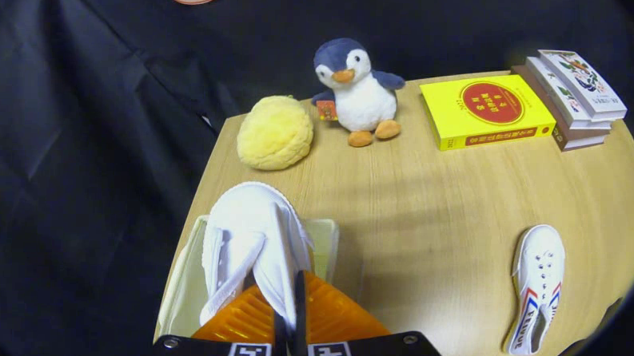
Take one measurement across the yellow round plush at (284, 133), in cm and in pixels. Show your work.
Actual size ~ 14.1 cm
Edges: (238, 133), (313, 133)
Apparent size = 313 - 238 = 75 px
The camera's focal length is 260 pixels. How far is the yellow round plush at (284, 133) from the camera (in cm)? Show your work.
Distance from the camera = focal length * actual size / apparent size = 260 * 14.1 / 75 = 48.9 cm
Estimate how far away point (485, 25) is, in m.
0.399
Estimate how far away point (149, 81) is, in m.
0.774
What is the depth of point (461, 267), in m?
0.284
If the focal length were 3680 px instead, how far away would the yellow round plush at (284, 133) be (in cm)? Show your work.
Distance from the camera = focal length * actual size / apparent size = 3680 * 14.1 / 75 = 691.8 cm
